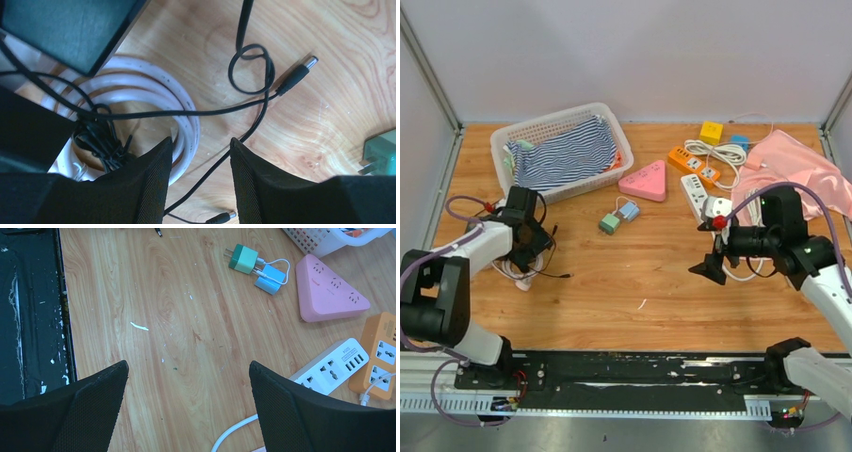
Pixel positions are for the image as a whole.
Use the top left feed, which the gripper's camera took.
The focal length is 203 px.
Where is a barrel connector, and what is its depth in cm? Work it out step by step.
Pixel: (299, 72)
Edges: (277, 94), (315, 56)
Size in the image = sqrt((315 - 277)^2 + (94 - 56)^2) = 54 px
Actual size ≈ 3.8 cm
Depth = focal length * actual size / size in the image = 203 * 3.8 / 54 = 14.3 cm
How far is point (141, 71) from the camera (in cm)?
12.1
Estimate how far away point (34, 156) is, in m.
0.071
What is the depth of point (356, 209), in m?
0.031
